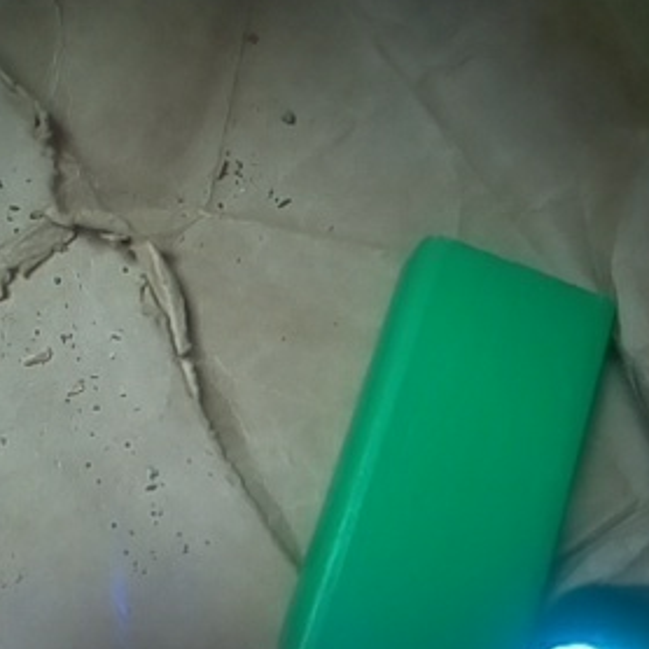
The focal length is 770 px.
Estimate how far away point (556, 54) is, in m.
0.135
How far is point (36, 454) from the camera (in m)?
0.124
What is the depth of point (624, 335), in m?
0.128
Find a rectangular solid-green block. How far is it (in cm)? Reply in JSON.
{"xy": [437, 531], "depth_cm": 11.3}
